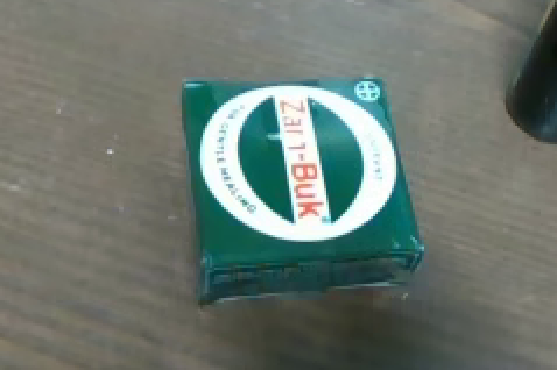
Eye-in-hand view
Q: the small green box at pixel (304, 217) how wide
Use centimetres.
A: That'd be about 5.9 cm.
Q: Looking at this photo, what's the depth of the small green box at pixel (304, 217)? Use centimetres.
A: Estimated at 20.6 cm.
